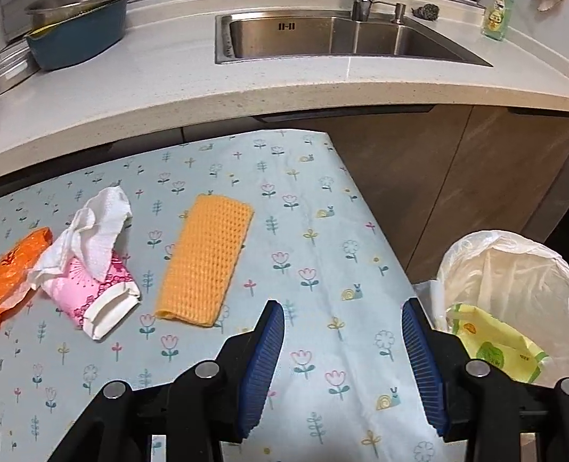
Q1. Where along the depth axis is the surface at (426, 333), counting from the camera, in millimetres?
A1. around 91 mm

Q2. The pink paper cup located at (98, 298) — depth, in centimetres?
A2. around 24.7 cm

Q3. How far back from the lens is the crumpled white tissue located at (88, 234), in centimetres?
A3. around 27.1 cm

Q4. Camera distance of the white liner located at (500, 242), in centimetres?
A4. around 32.5 cm

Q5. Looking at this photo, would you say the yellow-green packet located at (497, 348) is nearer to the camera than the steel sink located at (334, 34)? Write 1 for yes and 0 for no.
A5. 1

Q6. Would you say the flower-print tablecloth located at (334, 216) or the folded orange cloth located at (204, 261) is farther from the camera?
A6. the flower-print tablecloth

